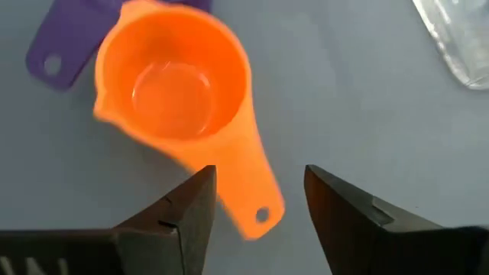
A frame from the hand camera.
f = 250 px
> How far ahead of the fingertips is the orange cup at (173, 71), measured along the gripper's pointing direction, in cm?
Around 10.1 cm
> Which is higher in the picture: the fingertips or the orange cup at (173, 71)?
The orange cup at (173, 71)
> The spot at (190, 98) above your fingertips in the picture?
Yes
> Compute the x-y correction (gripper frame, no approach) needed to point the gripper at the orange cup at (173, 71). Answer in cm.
Left 6.6 cm; up 3.7 cm
